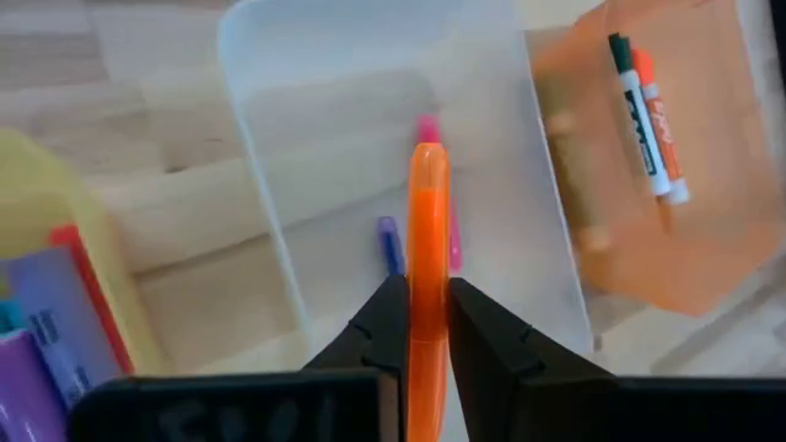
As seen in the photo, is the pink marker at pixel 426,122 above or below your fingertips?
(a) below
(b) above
(b) above

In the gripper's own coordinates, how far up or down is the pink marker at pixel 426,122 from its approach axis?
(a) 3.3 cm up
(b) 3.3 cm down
(a) 3.3 cm up

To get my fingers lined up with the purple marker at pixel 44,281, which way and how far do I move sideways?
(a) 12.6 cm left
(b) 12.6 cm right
(a) 12.6 cm left

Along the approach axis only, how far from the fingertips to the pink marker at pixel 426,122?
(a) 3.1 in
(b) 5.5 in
(b) 5.5 in

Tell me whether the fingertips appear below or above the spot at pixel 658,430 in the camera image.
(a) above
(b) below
(a) above

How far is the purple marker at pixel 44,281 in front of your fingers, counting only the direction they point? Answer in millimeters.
18 mm

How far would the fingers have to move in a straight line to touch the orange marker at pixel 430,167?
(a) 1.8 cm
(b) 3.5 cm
(b) 3.5 cm

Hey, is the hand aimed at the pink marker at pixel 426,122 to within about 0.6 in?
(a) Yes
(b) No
(b) No

